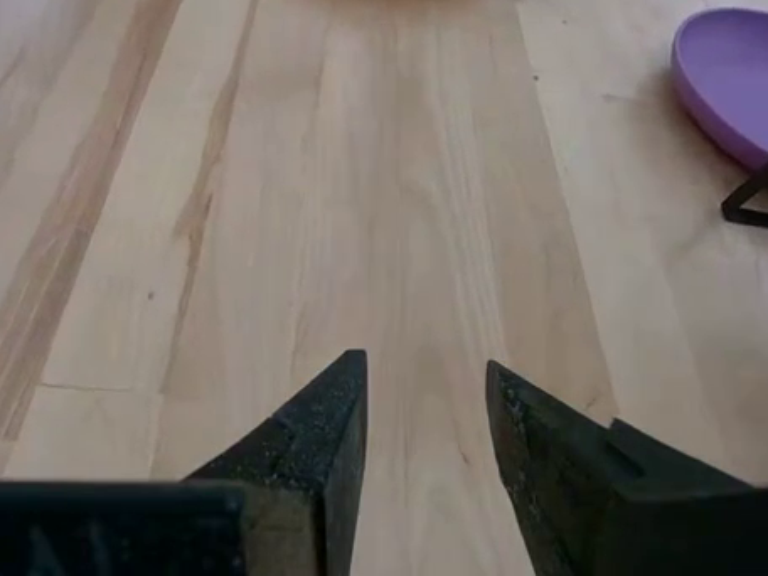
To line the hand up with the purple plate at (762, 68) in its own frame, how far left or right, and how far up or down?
285 mm to the right and 60 mm up
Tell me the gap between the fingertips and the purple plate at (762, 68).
448 mm
